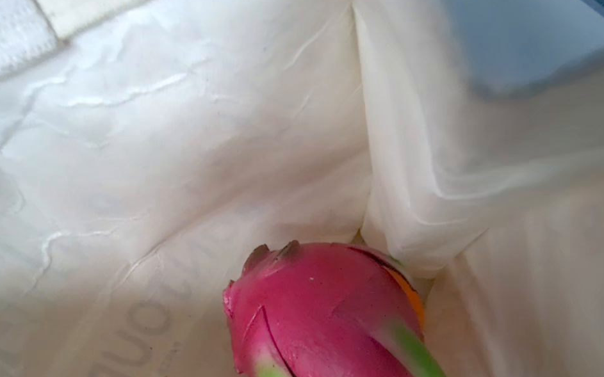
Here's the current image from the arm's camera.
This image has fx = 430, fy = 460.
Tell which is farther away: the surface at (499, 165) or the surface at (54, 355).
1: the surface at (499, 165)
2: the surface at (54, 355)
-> 2
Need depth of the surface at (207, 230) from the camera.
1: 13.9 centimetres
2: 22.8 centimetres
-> 2
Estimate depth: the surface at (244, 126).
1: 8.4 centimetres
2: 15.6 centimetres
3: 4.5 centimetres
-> 2
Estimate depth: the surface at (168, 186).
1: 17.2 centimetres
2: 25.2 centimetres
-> 1
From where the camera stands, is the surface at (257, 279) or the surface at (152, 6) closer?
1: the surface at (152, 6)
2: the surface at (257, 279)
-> 1
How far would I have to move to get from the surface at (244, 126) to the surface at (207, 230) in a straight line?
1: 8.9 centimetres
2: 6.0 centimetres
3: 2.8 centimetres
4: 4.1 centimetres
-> 1
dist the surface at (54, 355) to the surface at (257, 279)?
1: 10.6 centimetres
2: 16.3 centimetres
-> 1
